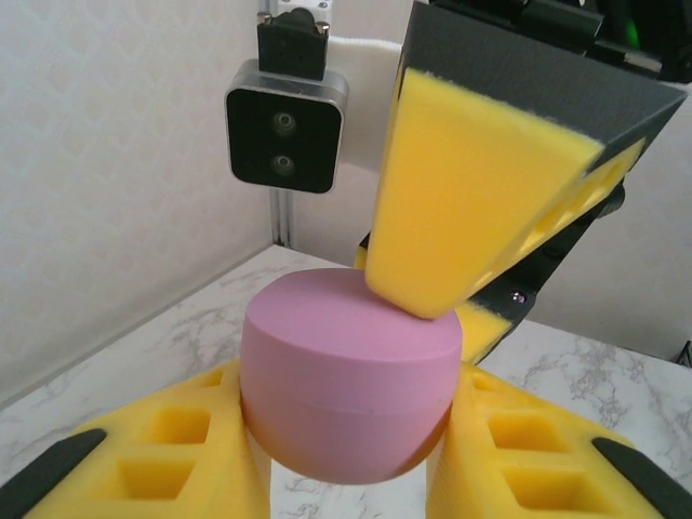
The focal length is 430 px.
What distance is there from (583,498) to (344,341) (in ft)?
0.127

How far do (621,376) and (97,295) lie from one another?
71.2cm

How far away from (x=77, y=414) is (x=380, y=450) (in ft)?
1.730

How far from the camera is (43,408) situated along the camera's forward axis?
47.8 cm

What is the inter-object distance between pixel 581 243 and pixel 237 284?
0.556 metres

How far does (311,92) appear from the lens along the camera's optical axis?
0.139 meters

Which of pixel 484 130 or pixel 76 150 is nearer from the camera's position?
pixel 484 130

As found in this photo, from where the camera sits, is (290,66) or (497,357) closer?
(290,66)

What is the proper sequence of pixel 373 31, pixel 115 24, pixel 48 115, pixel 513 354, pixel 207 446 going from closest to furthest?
pixel 207 446
pixel 48 115
pixel 115 24
pixel 513 354
pixel 373 31

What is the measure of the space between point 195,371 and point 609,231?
615 mm

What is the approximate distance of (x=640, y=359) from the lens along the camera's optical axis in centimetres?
58.2

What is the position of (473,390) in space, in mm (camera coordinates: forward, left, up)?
(76, -24, -24)

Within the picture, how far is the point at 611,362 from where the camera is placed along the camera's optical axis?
0.576 meters

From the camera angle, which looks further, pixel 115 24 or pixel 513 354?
pixel 513 354

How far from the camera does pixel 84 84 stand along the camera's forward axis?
48.7cm

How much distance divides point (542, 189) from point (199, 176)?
693 millimetres

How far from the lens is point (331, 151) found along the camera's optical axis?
151mm

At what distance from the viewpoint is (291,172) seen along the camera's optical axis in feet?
0.528

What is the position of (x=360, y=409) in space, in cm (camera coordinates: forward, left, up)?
(6.4, -0.3, -2.3)

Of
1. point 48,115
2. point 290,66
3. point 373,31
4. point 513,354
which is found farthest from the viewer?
point 373,31

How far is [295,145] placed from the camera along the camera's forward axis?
152mm

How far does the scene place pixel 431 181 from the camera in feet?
0.216

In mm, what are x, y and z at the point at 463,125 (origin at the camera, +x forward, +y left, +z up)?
(63, -18, 20)
